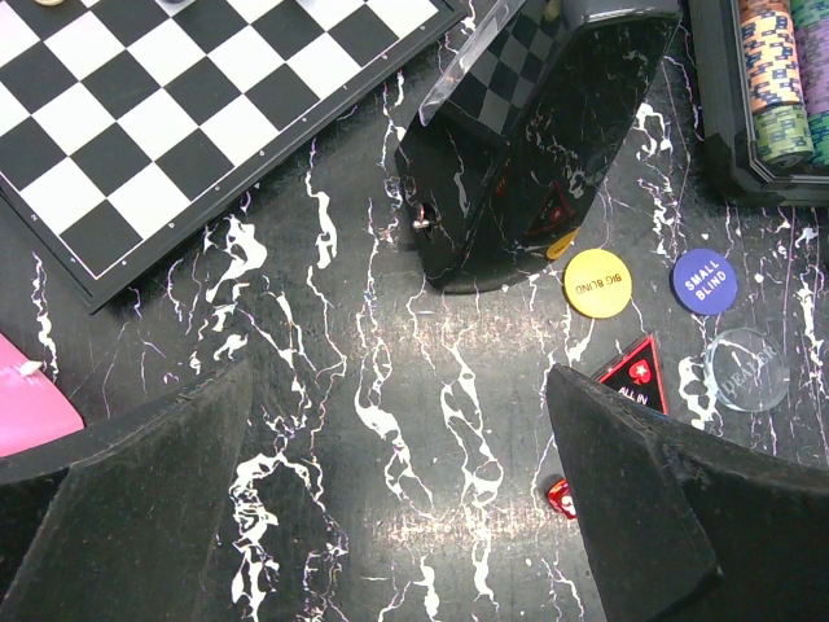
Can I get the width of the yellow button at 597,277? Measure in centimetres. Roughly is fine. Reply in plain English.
The real width of the yellow button at 597,277 is roughly 5cm.
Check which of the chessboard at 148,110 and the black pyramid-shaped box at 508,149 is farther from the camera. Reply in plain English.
Of the chessboard at 148,110 and the black pyramid-shaped box at 508,149, the more distant from the viewpoint is the chessboard.
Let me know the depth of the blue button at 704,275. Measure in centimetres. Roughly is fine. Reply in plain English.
Along the camera's viewing axis, the blue button at 704,275 is 35cm out.
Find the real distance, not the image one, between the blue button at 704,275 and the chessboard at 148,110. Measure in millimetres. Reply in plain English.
The direct distance between the blue button at 704,275 and the chessboard at 148,110 works out to 387mm.
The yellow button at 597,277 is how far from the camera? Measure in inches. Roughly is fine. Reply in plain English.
The camera sees the yellow button at 597,277 at a depth of 14in.
